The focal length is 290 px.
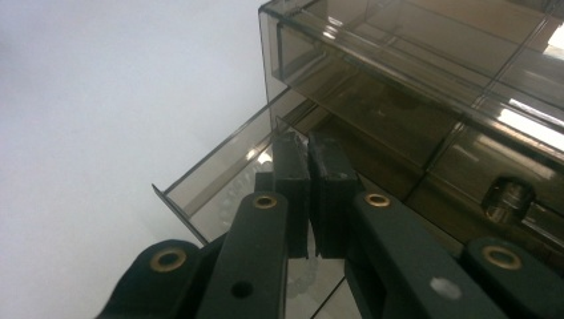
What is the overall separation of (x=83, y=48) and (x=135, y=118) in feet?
0.403

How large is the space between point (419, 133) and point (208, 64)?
20.9 cm

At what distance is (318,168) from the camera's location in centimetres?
8.4

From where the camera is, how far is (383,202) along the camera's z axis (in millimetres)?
74

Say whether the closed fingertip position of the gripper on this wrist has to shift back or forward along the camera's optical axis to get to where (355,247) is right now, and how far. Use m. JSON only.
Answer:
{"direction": "back", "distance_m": 0.036}

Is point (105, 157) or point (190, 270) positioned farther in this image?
point (105, 157)

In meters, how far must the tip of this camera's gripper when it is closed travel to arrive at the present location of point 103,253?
0.129

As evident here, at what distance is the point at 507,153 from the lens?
0.076 meters

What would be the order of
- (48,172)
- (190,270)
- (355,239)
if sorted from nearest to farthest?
(190,270) < (355,239) < (48,172)

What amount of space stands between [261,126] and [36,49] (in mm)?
278

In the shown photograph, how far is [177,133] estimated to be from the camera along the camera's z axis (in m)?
0.211

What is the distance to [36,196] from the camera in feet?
0.609

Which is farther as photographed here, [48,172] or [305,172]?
[48,172]

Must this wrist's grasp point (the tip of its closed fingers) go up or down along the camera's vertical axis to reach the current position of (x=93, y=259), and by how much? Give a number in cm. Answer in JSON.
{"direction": "down", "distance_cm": 4.8}

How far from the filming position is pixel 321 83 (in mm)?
113

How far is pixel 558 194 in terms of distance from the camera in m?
0.073

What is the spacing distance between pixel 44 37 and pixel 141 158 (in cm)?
20.7

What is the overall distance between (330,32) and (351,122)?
0.035 metres

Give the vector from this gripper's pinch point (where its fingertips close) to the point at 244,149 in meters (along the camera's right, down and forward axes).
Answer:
(-0.027, -0.014, 0.032)

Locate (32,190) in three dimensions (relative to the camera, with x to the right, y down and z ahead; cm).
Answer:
(-16.3, 2.0, 18.8)

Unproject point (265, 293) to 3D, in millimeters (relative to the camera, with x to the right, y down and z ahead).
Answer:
(-3, 23, 49)

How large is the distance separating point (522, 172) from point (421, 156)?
2.9cm

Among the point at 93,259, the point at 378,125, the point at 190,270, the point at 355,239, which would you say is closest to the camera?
the point at 190,270

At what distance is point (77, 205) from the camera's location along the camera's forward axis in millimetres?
181

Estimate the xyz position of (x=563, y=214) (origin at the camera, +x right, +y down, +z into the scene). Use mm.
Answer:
(74, 14, 75)

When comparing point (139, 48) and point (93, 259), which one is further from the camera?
point (139, 48)

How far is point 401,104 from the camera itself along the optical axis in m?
0.091
